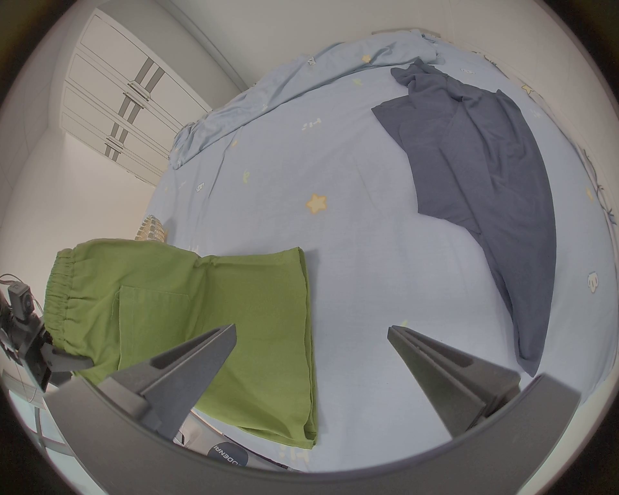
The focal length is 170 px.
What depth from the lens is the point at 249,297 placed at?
0.247 meters

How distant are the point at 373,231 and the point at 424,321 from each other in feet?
0.411

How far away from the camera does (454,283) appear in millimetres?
149

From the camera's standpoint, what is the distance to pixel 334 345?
18.3 centimetres

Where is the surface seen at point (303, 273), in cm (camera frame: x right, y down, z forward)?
(-0.8, 3.5, 22.7)

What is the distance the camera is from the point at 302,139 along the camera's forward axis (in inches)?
13.26

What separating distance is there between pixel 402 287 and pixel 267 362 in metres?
0.206

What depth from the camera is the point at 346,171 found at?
0.259 metres

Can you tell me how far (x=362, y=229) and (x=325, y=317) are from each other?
124 mm

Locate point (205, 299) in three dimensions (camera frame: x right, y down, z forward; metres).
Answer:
(-0.192, 0.096, 0.270)

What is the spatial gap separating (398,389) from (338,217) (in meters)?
0.232

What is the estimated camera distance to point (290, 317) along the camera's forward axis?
0.708ft

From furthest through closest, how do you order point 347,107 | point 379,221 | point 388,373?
point 347,107 > point 379,221 > point 388,373

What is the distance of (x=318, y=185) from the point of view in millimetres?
273

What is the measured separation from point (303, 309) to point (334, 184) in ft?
0.645

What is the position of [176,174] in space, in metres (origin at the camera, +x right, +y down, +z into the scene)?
(-0.729, -0.401, 0.720)

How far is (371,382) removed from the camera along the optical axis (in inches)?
5.95

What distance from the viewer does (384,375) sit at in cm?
14.8

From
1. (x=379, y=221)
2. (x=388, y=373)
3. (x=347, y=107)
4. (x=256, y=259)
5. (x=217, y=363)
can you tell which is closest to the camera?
(x=217, y=363)

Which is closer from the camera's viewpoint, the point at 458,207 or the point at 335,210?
the point at 458,207

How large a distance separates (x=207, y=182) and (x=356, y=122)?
0.466 m

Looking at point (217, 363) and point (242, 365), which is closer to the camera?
point (217, 363)
